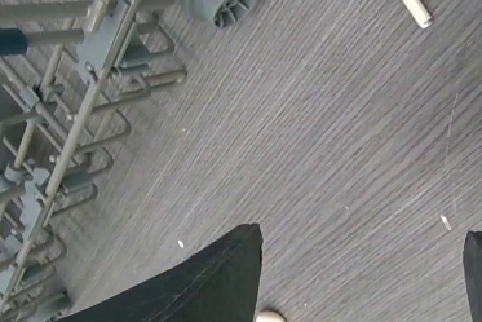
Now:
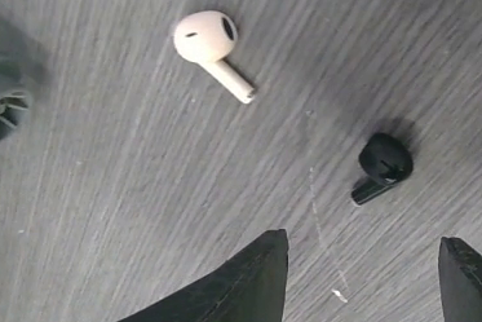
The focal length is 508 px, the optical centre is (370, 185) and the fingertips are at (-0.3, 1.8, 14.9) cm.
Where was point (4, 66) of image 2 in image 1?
out of view
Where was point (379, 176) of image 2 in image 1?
out of view
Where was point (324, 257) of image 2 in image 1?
[443, 181]
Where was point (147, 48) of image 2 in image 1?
out of view
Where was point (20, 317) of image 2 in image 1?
[145, 217]
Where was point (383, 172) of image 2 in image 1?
out of view
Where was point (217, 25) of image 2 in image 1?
out of view
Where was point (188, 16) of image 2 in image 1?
out of view
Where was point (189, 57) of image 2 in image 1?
out of view
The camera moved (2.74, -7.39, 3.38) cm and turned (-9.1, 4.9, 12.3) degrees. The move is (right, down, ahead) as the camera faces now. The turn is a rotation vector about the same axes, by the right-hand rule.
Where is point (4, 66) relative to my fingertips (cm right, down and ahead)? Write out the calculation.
In image 1: out of view, so can't triangulate
Estimated depth ≈ 16.8 cm
Right of the camera ≈ -12.3 cm
Down from the camera ≈ -4.0 cm
From the fingertips = (right, down, depth) − fingertips = (-12.3, -4.0, 16.8) − (-0.3, 1.8, 14.9) = (-12.0, -5.8, 1.9) cm
Between the fingers? no
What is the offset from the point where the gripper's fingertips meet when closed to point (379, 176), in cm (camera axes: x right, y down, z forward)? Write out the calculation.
In image 1: out of view, so can't triangulate
Estimated depth ≈ 16.1 cm
Right of the camera = (x − centre x) × depth / focal length = (379 − 370) × 16.1 / 508 = 0.3 cm
Down from the camera = (y − centre y) × depth / focal length = (176 − 185) × 16.1 / 508 = -0.3 cm
From the fingertips = (right, down, depth) − fingertips = (0.3, -0.3, 16.1) − (-0.3, 1.8, 14.9) = (0.6, -2.1, 1.2) cm
Between the fingers? no
